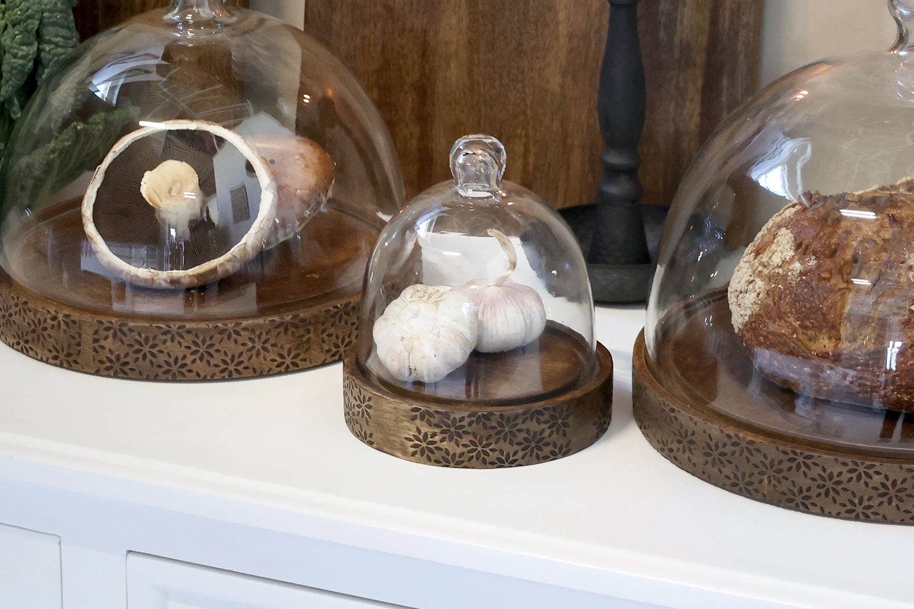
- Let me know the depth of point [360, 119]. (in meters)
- The camera is 1.137 m from point [360, 119].
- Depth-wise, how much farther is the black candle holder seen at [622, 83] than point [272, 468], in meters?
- The black candle holder seen at [622, 83] sits 0.188 m further back.
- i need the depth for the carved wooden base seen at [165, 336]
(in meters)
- It's 1.036 m away.
